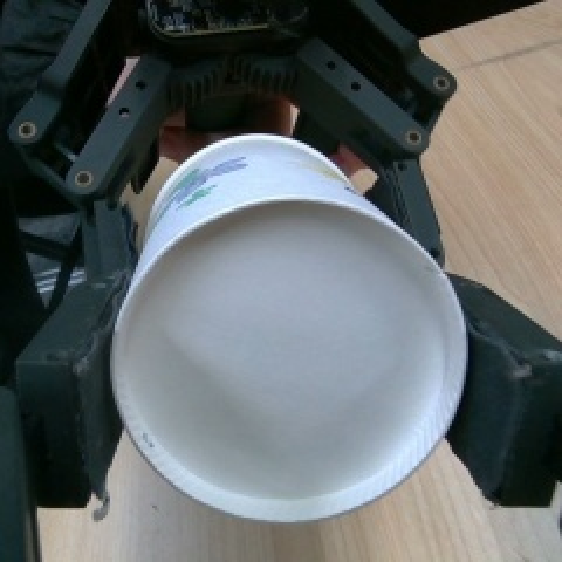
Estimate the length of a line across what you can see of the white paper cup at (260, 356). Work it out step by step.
Real size ≈ 5.0 cm
Edge pixels: (155, 467), (389, 221)
Size in pixels = √((389 − 155)² + (467 − 221)²) = 340 px
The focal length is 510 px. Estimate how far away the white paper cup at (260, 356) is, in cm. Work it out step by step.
Depth = focal length × real size ÷ size in pixels = 510 × 5.0 ÷ 340 = 7.5 cm
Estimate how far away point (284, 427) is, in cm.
7.9
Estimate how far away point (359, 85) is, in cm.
15.3
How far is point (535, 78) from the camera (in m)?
0.374
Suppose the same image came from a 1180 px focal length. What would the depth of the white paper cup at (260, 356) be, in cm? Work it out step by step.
Depth = focal length × real size ÷ size in pixels = 1180 × 5.0 ÷ 340 = 17.4 cm
